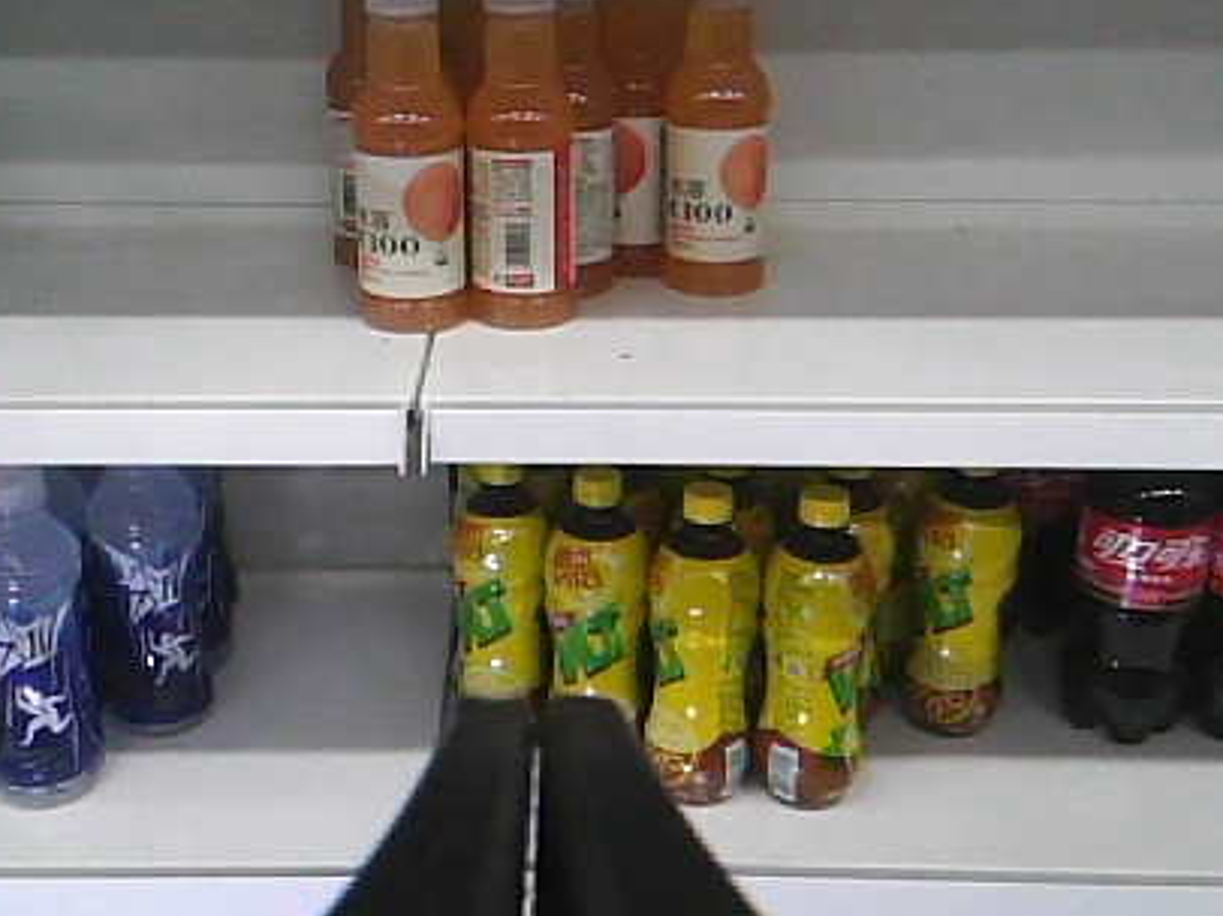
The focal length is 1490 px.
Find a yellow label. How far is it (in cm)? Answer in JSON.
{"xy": [495, 549], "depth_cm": 93.8}
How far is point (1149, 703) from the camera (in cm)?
97.8
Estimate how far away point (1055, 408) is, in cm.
76.5
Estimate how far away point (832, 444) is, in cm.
77.1
